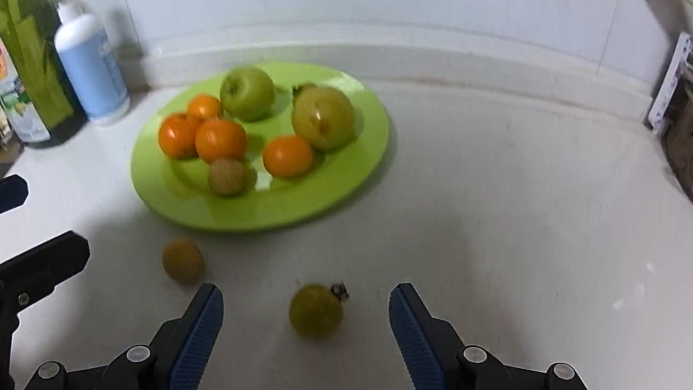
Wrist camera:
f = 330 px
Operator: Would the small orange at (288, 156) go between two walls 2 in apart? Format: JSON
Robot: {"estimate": true}
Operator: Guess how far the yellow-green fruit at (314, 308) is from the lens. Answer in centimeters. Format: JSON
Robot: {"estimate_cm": 15.7}
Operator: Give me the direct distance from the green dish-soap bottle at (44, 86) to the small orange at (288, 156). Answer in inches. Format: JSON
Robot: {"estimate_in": 12.1}
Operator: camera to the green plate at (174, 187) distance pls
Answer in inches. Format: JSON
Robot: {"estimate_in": 9.3}
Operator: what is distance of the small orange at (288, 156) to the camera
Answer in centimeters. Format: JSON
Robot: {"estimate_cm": 22.5}
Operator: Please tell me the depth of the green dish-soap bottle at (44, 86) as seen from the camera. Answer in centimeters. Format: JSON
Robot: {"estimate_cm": 27.1}
